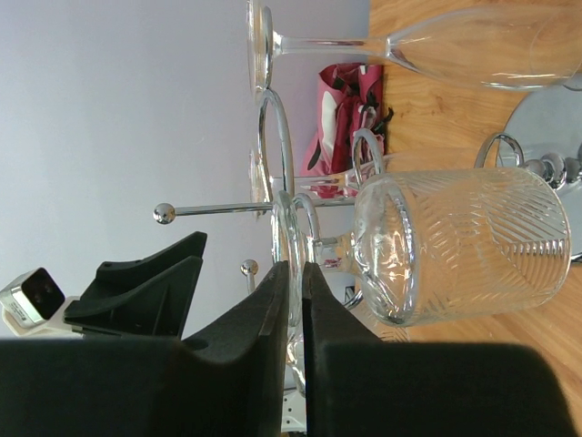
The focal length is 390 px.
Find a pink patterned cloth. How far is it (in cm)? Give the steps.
Position in the image: (350, 109)
Opposite edges: (340, 172), (362, 63)
Size in pixels = √((362 − 340)² + (172 − 63)²) = 111 px
True size ≈ 20.0 cm
Depth = focal length × true size ÷ size in pixels = 390 × 20.0 ÷ 111 = 70.3 cm
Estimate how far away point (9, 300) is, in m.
0.34
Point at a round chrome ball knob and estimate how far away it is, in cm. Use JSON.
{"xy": [165, 211], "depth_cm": 24.7}
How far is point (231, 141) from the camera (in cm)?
79.1
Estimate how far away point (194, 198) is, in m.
0.82
